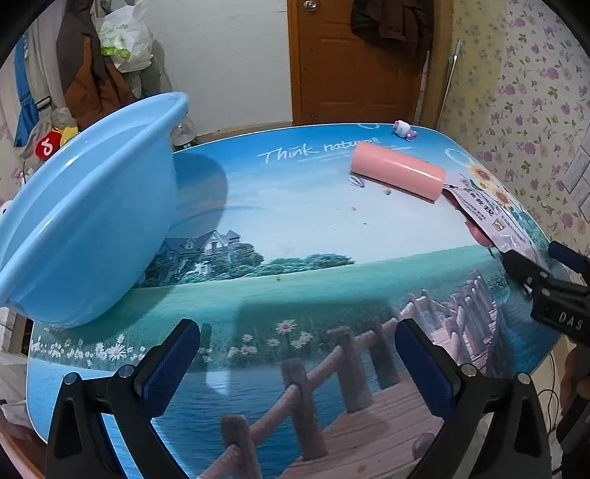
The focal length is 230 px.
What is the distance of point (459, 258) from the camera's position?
14.8 centimetres

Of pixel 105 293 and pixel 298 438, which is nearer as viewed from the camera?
pixel 298 438

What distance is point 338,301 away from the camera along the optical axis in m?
0.13

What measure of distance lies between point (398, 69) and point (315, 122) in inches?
28.18

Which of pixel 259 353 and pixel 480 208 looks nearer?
pixel 259 353

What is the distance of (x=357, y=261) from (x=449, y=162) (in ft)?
0.73

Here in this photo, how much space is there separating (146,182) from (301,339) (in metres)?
0.12

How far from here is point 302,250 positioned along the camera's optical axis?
0.16 m

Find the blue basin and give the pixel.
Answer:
[81, 208]

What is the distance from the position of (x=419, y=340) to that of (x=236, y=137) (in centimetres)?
31.1

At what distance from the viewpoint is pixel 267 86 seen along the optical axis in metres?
1.23

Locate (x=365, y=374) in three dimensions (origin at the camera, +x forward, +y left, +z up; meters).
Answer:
(0.103, -0.037, -0.070)

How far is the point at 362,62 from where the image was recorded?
1.11 metres

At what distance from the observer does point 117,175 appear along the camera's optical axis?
76 millimetres

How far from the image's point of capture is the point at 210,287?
142 mm

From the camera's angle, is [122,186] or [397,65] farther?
[397,65]

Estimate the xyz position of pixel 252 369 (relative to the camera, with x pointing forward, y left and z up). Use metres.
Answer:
(0.108, 0.022, -0.068)

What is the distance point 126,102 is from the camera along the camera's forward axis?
0.70 m
